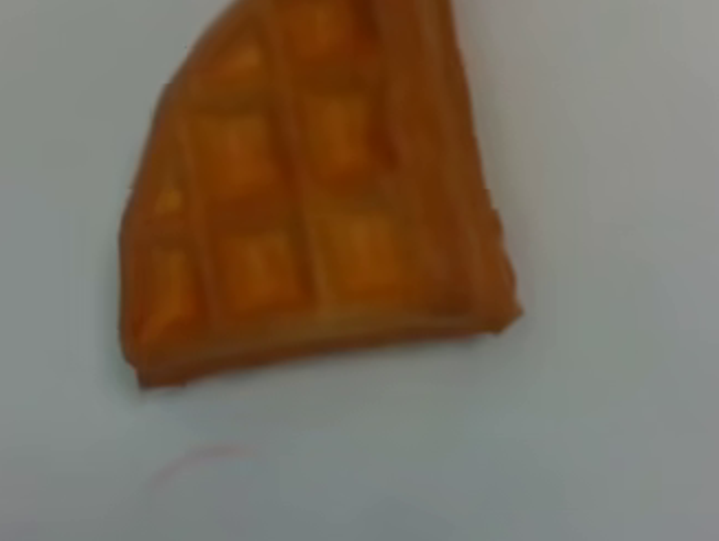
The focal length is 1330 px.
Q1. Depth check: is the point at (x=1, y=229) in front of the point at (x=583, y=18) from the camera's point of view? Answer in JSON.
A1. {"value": false}

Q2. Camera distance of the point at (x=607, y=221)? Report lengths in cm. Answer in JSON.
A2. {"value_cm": 24.6}

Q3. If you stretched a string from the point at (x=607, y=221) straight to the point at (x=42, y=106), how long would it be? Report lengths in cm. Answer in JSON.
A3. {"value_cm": 12.1}

